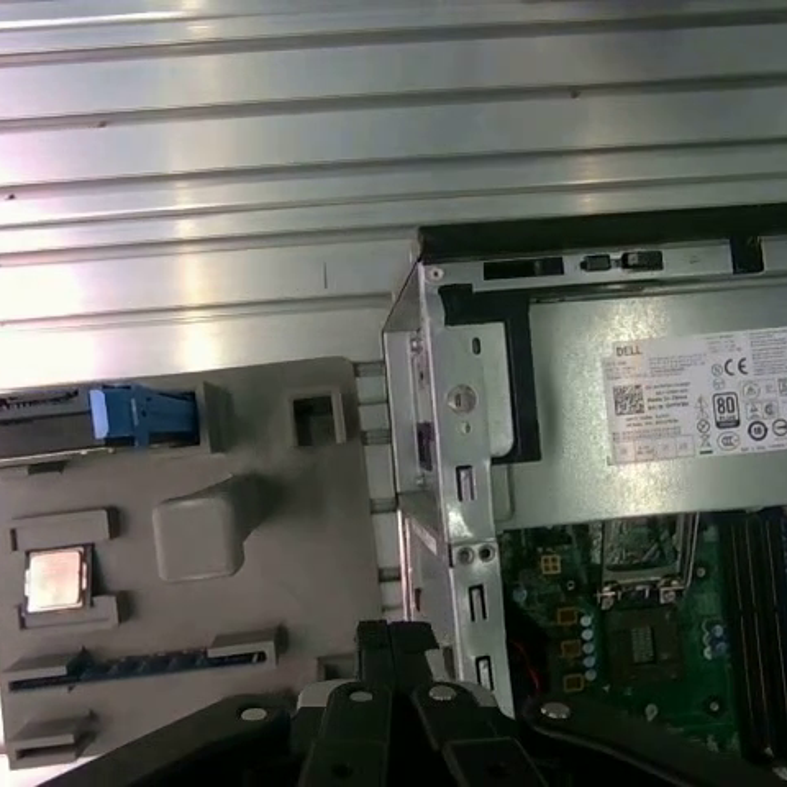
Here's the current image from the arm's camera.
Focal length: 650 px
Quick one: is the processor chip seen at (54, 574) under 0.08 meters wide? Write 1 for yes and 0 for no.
1
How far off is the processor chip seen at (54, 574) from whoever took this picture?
about 35.6 centimeters
